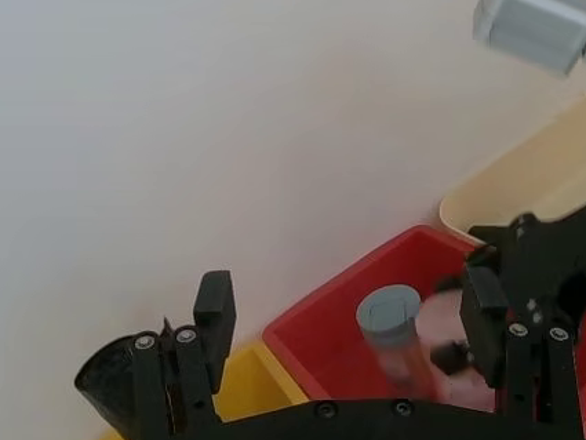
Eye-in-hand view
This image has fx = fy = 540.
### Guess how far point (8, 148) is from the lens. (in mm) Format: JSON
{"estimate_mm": 363}

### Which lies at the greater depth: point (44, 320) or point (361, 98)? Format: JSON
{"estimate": "point (361, 98)"}

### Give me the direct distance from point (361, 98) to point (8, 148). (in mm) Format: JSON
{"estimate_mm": 270}

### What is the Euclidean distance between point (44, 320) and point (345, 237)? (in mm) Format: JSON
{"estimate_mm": 248}

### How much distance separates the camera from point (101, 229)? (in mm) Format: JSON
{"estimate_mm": 399}

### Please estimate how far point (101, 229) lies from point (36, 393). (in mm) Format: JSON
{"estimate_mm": 130}

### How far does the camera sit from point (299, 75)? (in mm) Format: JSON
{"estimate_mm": 440}

